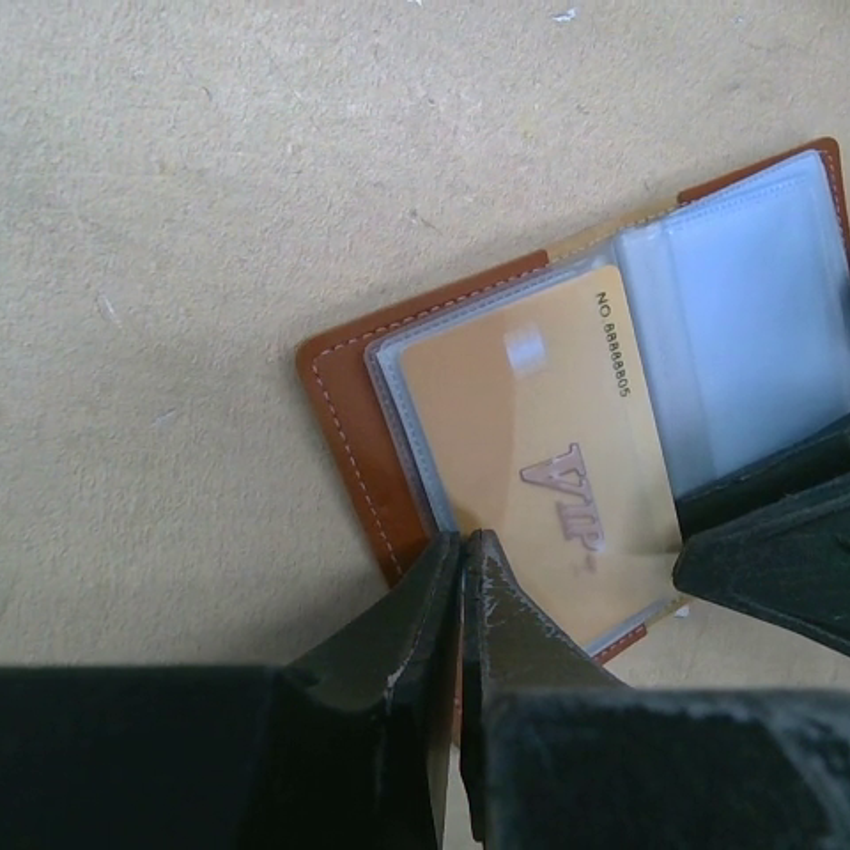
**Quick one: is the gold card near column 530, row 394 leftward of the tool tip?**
no

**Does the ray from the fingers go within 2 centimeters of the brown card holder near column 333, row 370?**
no

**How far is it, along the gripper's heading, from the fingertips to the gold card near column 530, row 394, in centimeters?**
2.5 centimeters

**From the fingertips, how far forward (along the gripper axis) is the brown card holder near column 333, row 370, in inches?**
0.7 inches

